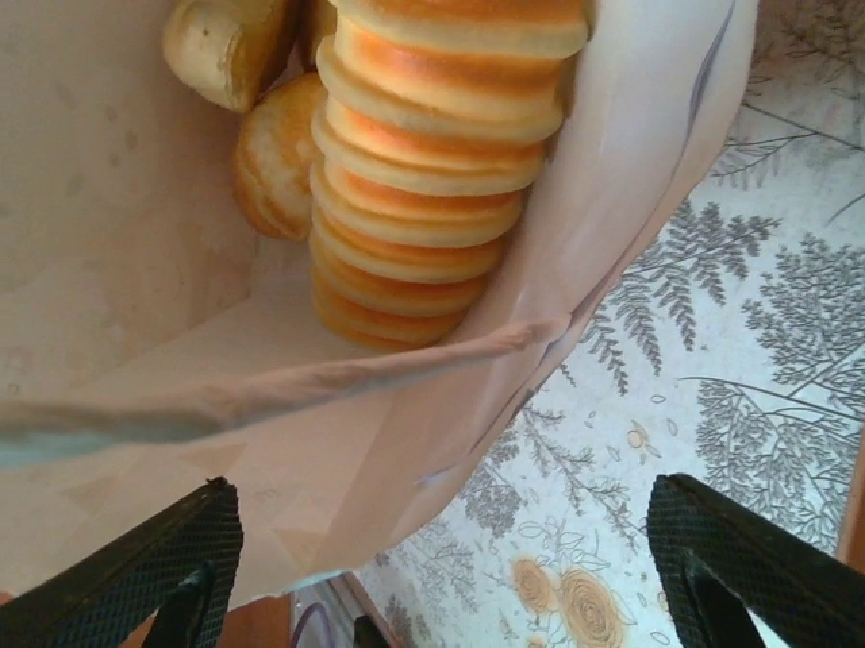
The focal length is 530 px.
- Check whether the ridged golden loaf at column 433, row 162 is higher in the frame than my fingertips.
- Yes.
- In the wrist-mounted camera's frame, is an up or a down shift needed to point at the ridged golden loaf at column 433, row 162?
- Up, in its own frame.
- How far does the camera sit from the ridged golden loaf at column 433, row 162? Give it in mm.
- Estimated at 128 mm.
